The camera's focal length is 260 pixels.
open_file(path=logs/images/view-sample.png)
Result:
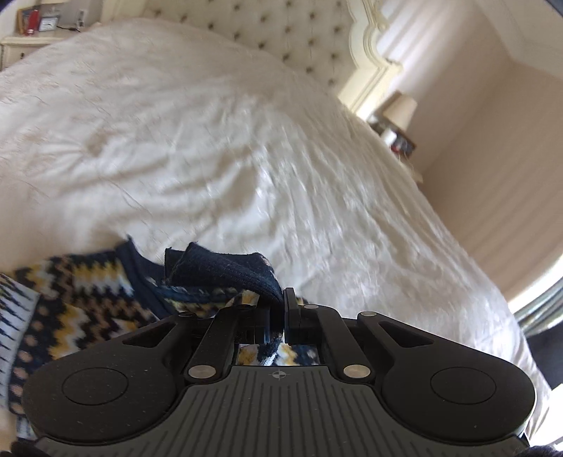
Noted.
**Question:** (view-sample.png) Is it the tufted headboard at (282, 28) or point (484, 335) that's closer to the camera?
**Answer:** Point (484, 335)

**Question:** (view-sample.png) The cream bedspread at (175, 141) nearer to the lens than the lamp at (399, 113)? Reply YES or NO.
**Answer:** YES

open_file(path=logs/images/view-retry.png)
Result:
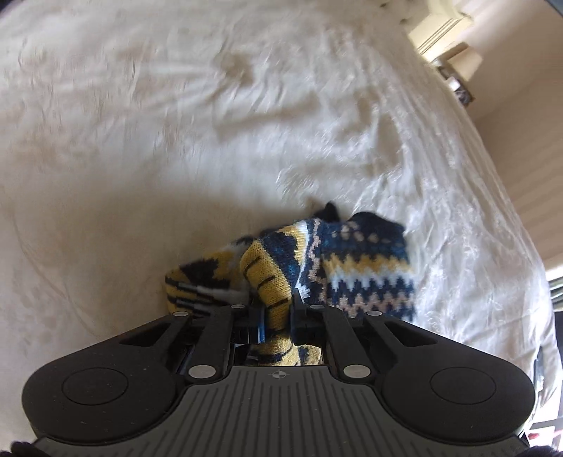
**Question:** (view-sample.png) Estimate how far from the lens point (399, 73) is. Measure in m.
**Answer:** 1.138 meters

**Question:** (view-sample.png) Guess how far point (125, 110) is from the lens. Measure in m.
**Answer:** 0.425 meters

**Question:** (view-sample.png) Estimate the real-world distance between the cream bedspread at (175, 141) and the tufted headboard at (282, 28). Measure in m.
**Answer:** 0.917 meters

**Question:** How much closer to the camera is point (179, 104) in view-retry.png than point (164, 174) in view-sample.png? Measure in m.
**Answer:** 0.152 meters

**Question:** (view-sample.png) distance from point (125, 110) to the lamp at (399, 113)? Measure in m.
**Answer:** 1.397 meters

